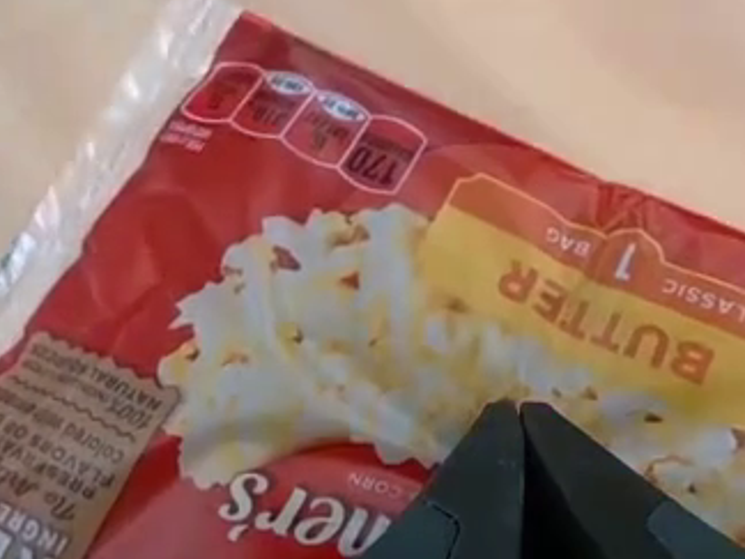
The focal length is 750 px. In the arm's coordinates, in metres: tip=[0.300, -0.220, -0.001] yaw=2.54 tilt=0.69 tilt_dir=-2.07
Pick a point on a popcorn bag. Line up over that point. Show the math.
Popcorn bag: at (527, 366)
Going straight down, the gripper lands at: (525, 431)
Error right in the picture ≈ 0.001 m
Error up in the picture ≈ 0.008 m
Picture right, in the arm's axes = (cos(yaw), sin(yaw)) = (cos(2.54), sin(2.54)) = (-0.824, 0.566)
Picture up, in the arm's axes = (-sin(yaw), cos(yaw)) = (-0.566, -0.824)
Move = error right × picture right + error up × picture up = 0.001 × (-0.824, 0.566) + 0.008 × (-0.566, -0.824) = (-0.005, -0.006) m
New position = tip + move = (0.300, -0.220) + (-0.005, -0.006) = (0.295, -0.226) m
Distance to move = √((-0.005)² + (-0.006)²) = 0.008 m
Lined up before moving (within 0.02 m)? 0.008 < 0.02, so yes
